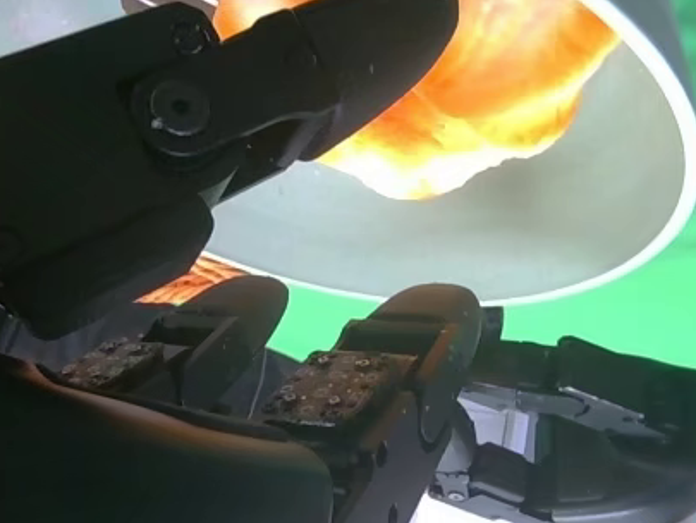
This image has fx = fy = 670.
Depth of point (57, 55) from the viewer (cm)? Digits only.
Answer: 7.3
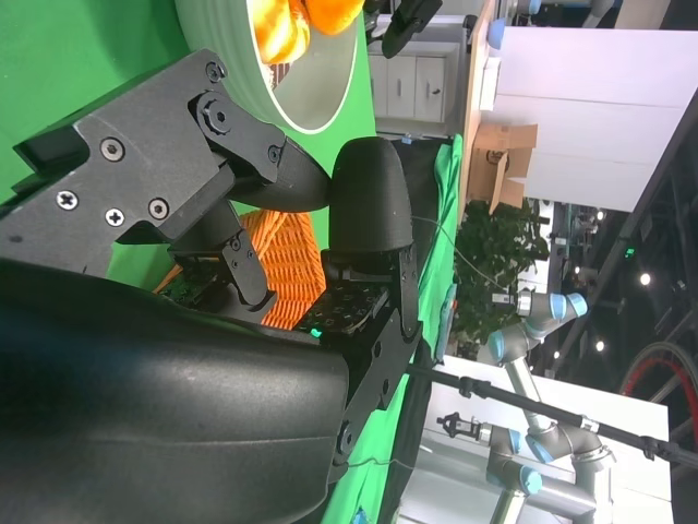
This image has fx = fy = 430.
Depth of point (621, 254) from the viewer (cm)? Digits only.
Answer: 497.8
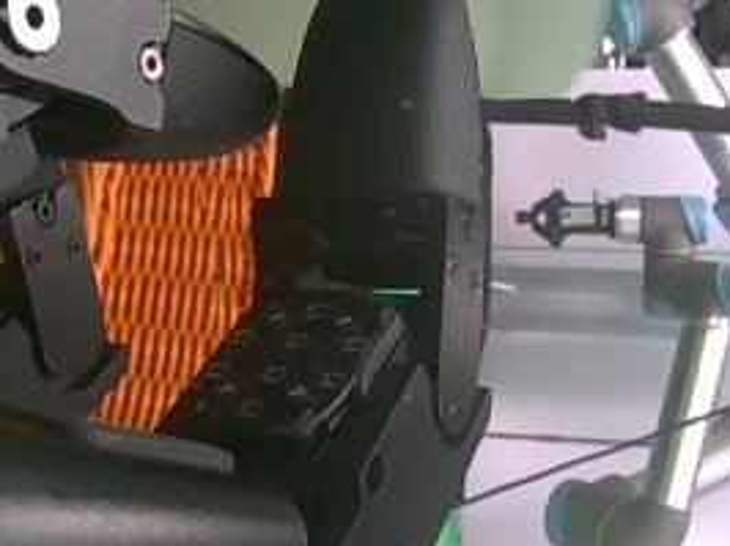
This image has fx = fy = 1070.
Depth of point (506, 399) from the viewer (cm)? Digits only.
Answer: 199.9
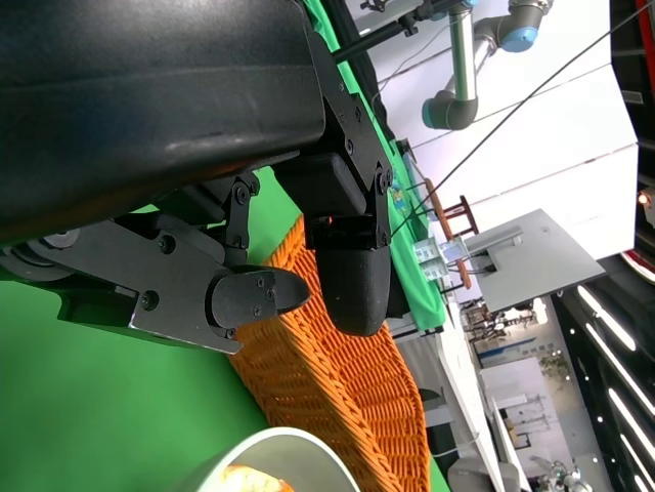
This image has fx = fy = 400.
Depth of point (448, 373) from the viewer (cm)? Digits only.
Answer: 106.1
